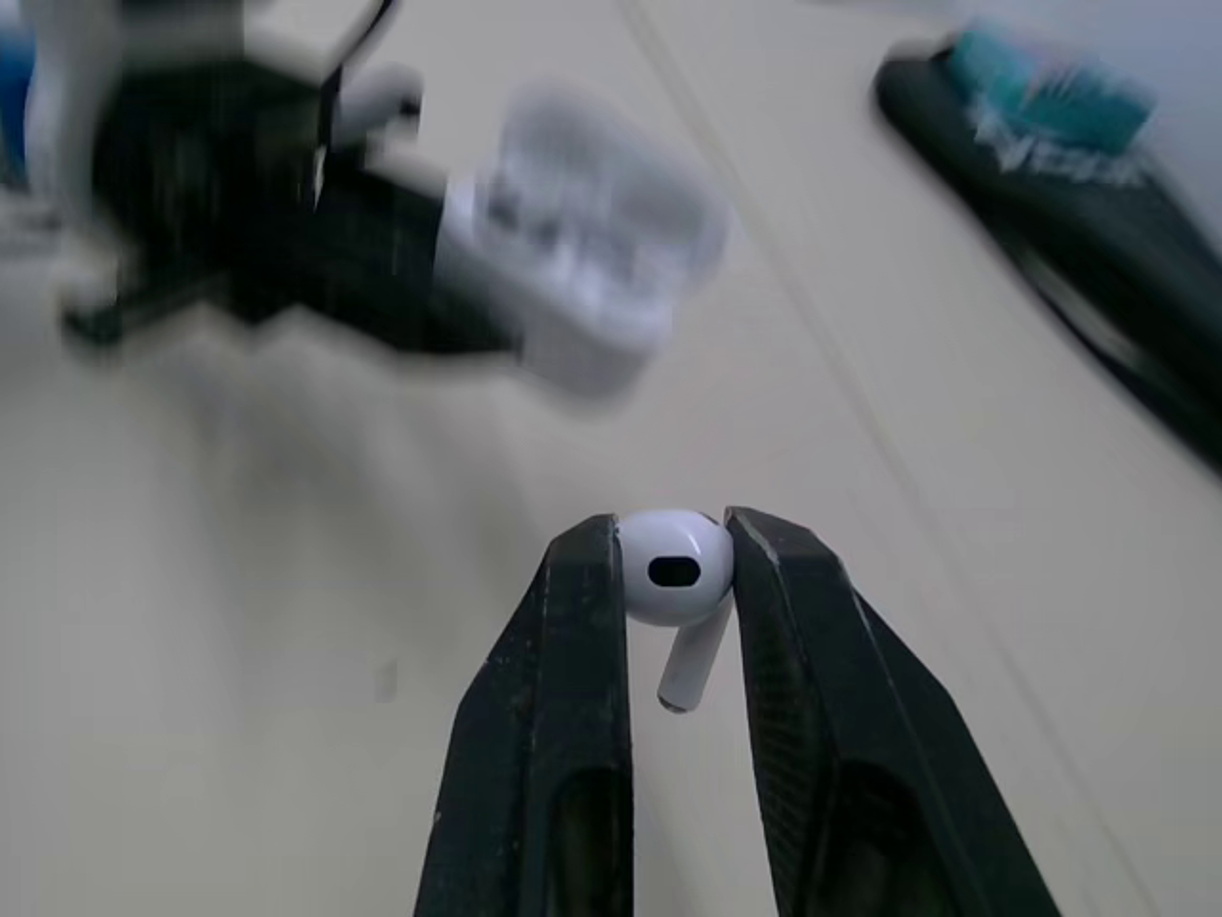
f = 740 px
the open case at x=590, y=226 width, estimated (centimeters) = 4.7
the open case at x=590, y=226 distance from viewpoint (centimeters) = 14.7
